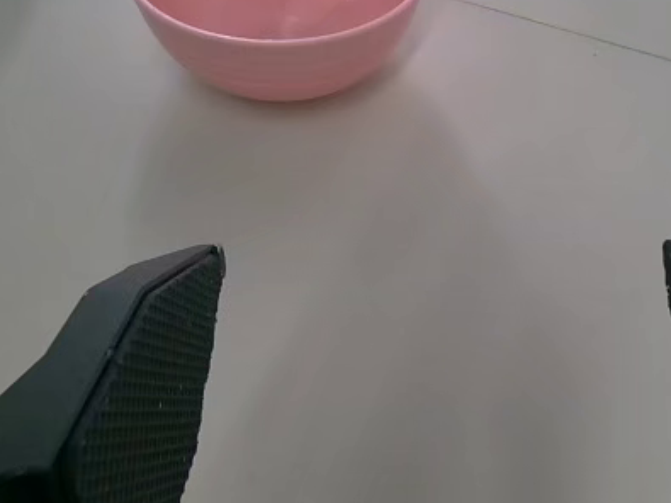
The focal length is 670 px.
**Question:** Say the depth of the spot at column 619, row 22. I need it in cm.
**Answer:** It's roughly 37.7 centimeters from the lens.

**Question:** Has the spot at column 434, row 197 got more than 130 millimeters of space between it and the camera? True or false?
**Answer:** true

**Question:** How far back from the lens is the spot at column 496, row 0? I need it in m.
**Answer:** Approximately 0.385 meters.

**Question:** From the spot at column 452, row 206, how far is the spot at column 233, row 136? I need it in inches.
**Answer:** It comes to 4.2 inches.

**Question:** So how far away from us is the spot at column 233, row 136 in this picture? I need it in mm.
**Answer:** Looks like 312 millimeters.

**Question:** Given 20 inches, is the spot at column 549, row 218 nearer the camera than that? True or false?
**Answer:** true

